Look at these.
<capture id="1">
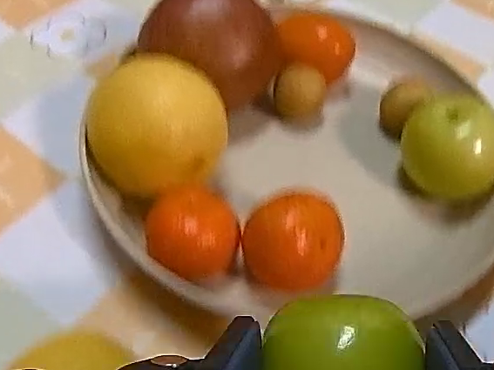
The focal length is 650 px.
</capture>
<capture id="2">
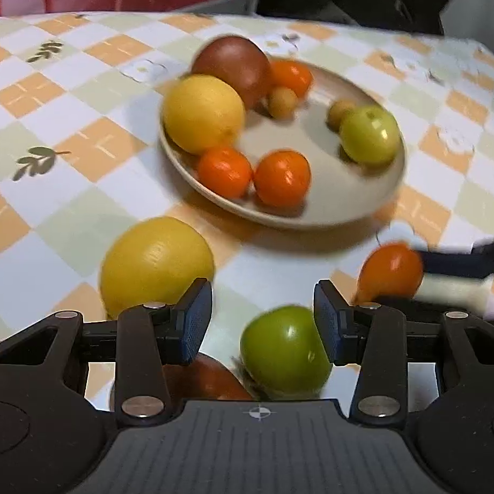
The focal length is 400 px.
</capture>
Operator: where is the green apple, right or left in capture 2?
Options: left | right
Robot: right
